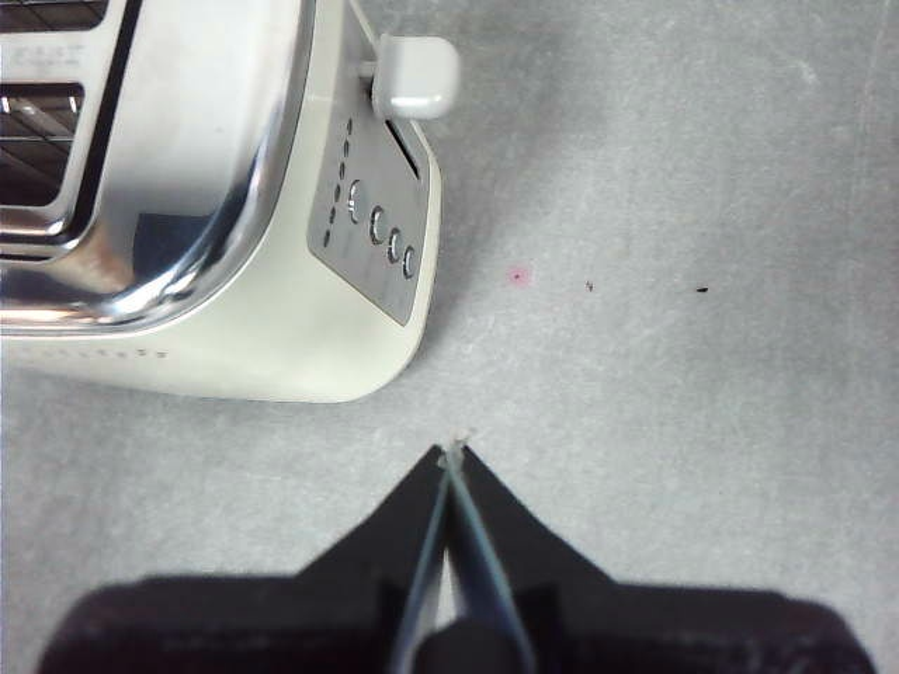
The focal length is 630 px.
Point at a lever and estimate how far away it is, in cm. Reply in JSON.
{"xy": [410, 77], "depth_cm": 21.1}
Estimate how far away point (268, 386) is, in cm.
25.8
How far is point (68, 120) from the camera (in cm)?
19.3
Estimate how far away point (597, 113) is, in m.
0.34
